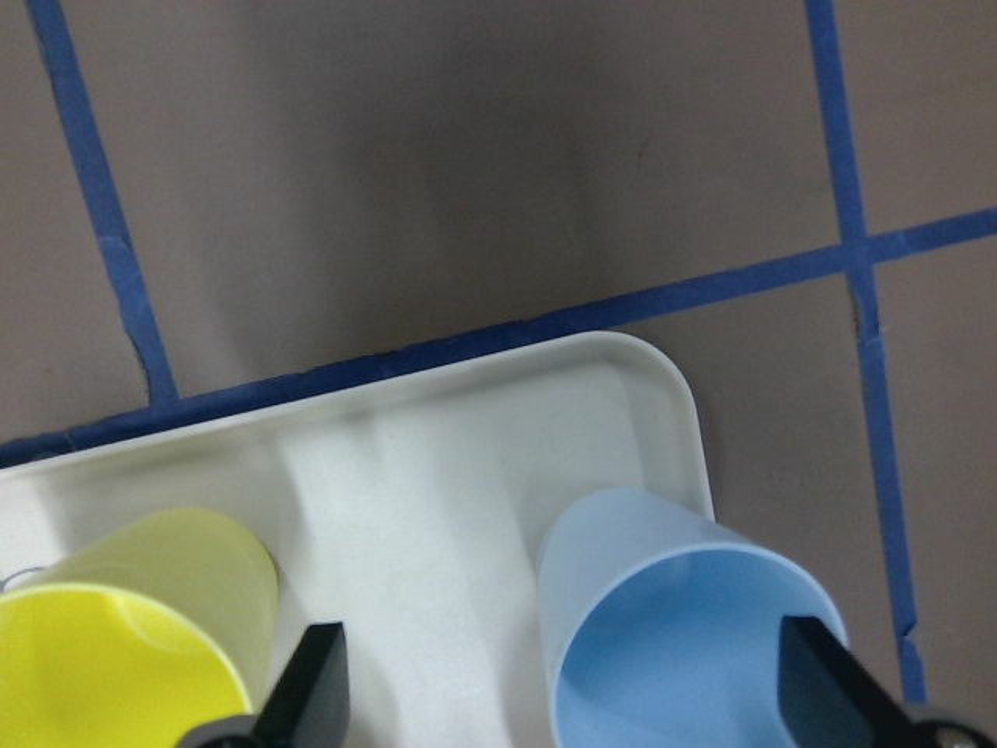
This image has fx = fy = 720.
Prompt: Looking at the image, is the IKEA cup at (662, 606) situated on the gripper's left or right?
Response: right

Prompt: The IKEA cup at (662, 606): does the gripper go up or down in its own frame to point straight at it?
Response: down

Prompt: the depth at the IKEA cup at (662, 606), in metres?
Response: 0.237 m

